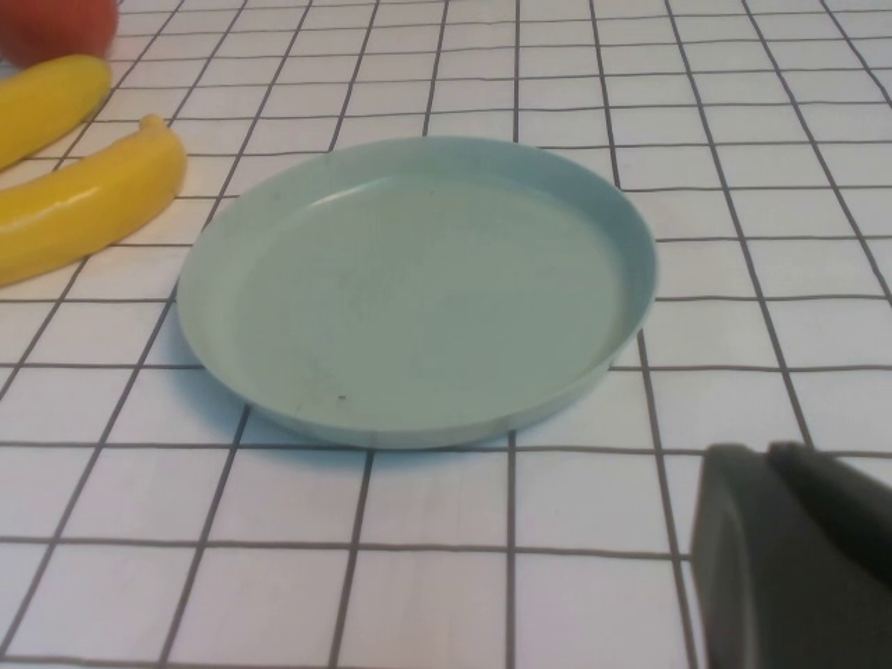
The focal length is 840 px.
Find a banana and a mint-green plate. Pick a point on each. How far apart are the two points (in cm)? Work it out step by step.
Banana: pixel (66, 215), depth ≈ 38.7 cm
Mint-green plate: pixel (404, 293), depth ≈ 36.8 cm
Offset in the image plane ≈ 15.8 cm
Depth offset = 38.7 − 36.8 = 1.9 cm
Total distance = √(offset in the image plane² + depth offset²) = √(15.8² + 1.9²) = 15.9 cm
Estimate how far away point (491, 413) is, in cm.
31.5
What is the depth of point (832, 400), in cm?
31.2
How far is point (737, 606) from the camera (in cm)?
7.9
